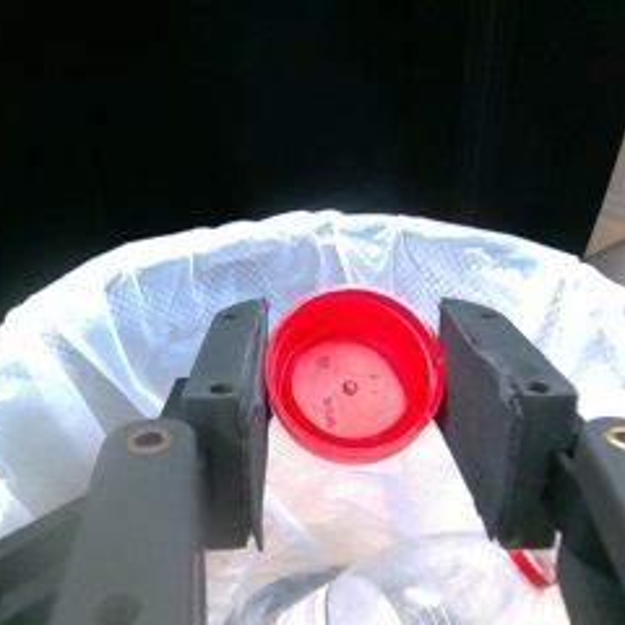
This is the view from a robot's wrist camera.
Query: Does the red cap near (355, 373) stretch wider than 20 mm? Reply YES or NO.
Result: YES
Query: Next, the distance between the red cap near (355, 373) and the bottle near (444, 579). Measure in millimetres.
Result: Roughly 188 mm
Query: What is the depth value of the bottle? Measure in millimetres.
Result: Roughly 255 mm
